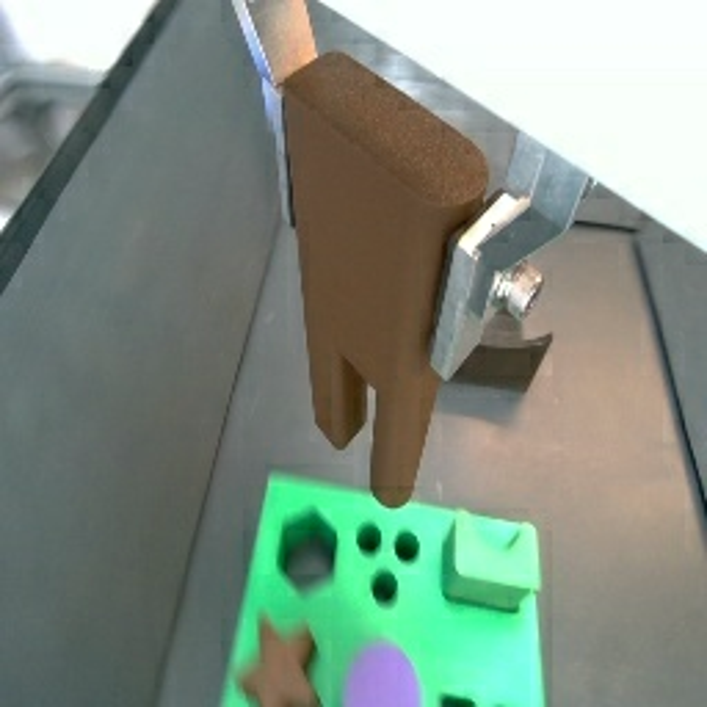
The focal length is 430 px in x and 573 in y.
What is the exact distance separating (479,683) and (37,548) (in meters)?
0.331

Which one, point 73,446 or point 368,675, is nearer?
point 368,675

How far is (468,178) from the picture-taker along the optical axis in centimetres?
10.8

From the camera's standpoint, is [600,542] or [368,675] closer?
[368,675]

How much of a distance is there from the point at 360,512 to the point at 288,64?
0.296m

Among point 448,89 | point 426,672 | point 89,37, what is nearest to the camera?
point 426,672

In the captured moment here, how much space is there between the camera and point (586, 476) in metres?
0.442

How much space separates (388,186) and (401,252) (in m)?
0.015

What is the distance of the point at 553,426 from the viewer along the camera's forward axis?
46.7 centimetres

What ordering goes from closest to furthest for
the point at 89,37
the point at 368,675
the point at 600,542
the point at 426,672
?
the point at 368,675
the point at 426,672
the point at 600,542
the point at 89,37

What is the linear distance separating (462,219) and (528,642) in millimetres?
313

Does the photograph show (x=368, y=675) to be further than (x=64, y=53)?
No

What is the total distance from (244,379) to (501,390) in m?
0.290

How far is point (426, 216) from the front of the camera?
0.351 feet

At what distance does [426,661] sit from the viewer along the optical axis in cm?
32.2

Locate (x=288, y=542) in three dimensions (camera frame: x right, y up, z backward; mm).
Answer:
(-51, -126, -391)

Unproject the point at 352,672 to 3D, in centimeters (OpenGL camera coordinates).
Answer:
(0.4, -15.2, -27.5)

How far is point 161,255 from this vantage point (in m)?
0.441

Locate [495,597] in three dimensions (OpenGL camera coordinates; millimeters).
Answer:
(113, -136, -323)

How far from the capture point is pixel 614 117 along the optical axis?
0.214 ft

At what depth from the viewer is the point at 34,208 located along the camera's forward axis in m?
0.371

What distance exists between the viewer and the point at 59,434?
33.6cm

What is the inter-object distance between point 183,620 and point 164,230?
0.941 feet
